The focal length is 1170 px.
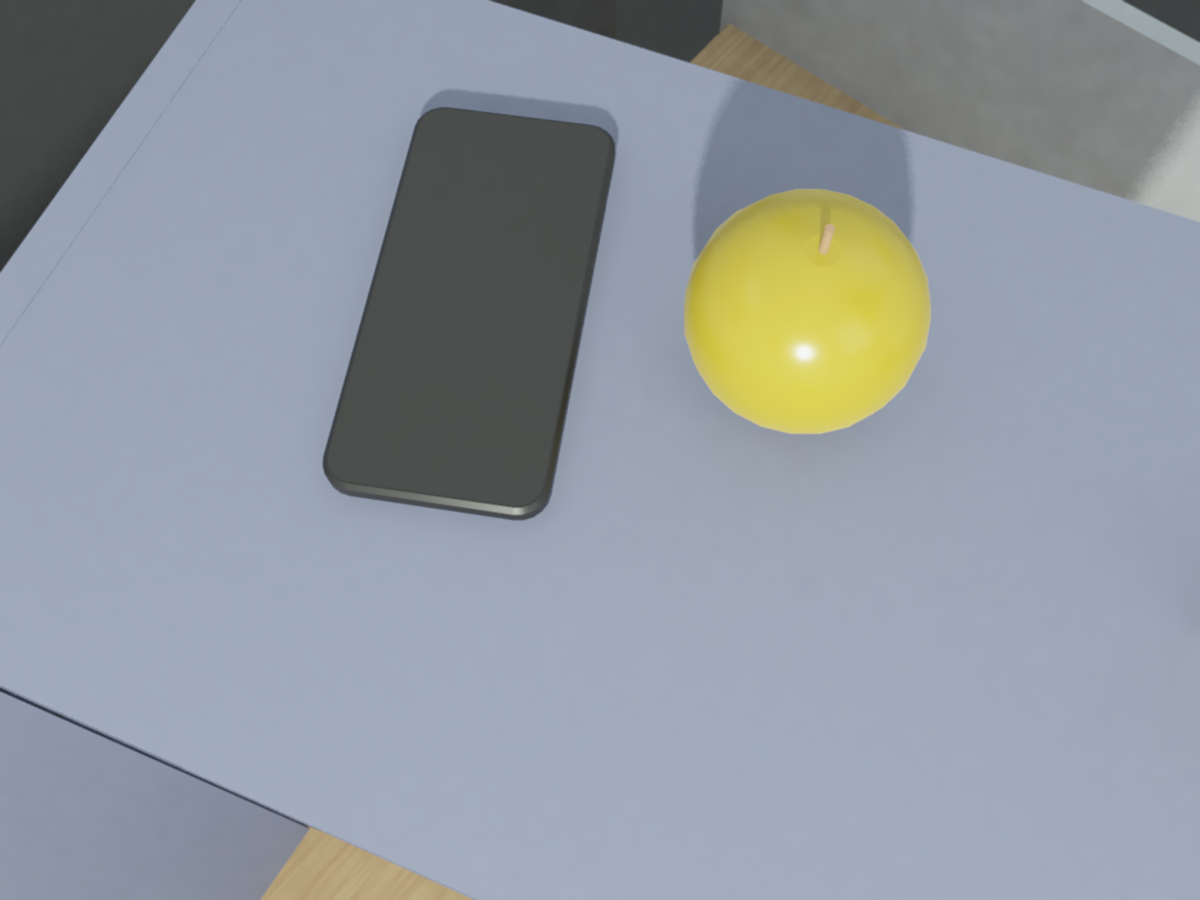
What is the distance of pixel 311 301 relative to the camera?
0.38 metres

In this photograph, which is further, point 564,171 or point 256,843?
point 256,843

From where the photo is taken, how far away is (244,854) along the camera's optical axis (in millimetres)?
804

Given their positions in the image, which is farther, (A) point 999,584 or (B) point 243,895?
(B) point 243,895

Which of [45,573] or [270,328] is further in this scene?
[270,328]

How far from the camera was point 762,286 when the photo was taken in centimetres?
30.6

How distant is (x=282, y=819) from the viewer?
839 millimetres

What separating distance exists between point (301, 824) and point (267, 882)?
1.88 inches

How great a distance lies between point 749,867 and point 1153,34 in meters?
0.85

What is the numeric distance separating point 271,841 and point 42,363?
569mm

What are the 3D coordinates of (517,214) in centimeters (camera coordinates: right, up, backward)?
(-2.7, 7.6, -37.9)

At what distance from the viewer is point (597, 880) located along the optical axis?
305 mm

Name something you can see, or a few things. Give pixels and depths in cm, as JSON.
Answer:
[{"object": "phone", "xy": [474, 316], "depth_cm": 36.3}]

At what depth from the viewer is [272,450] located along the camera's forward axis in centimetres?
35.5

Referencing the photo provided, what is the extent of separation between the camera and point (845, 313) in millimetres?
303

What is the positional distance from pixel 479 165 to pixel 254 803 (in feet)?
1.79

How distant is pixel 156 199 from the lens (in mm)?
392

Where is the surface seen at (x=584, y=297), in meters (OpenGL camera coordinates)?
(-0.005, 0.048, -0.367)
